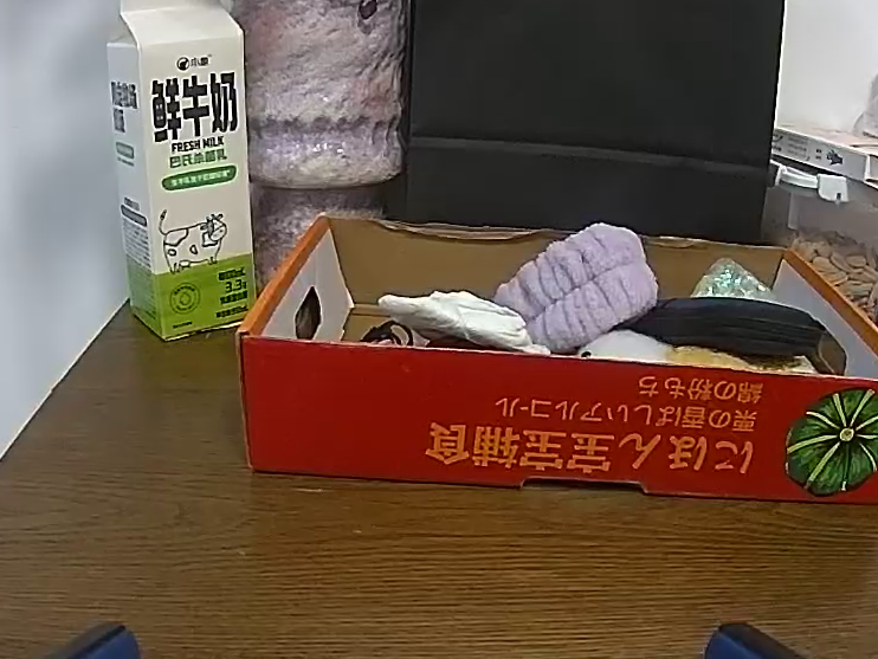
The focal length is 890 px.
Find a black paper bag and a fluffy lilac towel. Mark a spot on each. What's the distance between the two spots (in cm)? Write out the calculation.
Black paper bag: pixel (595, 44), depth ≈ 54.7 cm
Fluffy lilac towel: pixel (589, 284), depth ≈ 47.8 cm
Gap across the image ≈ 17.7 cm
Depth gap = 54.7 − 47.8 = 6.9 cm
Straight-line distance = √(gap across the image² + depth gap²) = √(17.7² + 6.9²) = 19.0 cm
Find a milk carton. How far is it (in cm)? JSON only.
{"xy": [175, 55], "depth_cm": 49.6}
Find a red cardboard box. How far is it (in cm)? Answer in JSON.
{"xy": [333, 401], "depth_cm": 40.0}
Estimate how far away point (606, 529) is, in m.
0.389
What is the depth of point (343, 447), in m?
0.411
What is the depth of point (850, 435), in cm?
39.1
